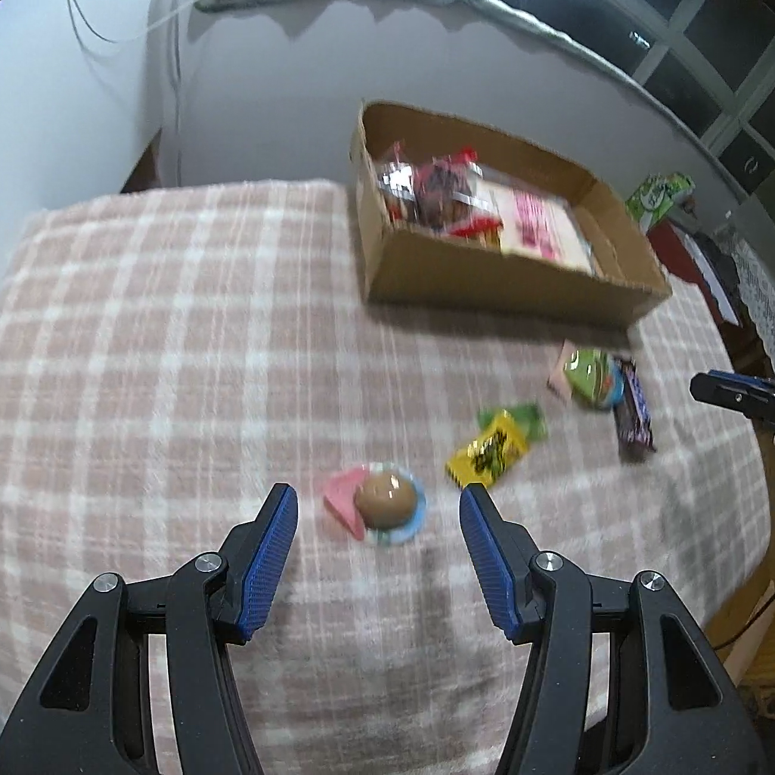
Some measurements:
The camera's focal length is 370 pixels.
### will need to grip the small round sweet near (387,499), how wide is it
3 centimetres

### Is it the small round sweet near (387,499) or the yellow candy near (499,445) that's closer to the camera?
The small round sweet

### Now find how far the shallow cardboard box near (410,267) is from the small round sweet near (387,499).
12 centimetres

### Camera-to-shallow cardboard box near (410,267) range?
19 centimetres

